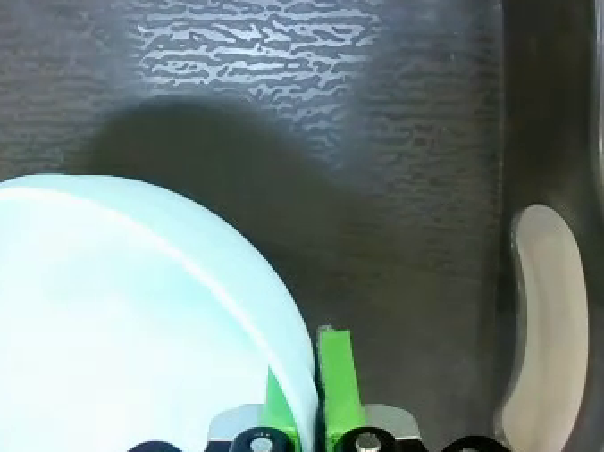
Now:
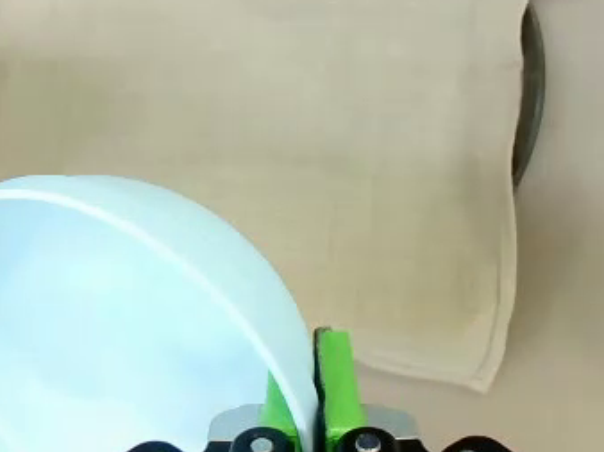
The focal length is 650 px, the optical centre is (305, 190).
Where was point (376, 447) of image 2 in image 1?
on the gripper
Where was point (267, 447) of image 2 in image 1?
on the gripper
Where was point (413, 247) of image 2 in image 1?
out of view
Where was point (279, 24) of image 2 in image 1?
hidden
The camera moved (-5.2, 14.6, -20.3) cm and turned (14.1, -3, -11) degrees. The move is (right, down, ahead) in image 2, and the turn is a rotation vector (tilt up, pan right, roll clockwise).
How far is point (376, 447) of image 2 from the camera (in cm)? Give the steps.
Same point in image 1: it moves with the camera, so can't triangulate
Estimated depth ≈ 10.5 cm
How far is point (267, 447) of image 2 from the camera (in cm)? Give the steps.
Same point in image 1: it moves with the camera, so can't triangulate
Estimated depth ≈ 10.5 cm
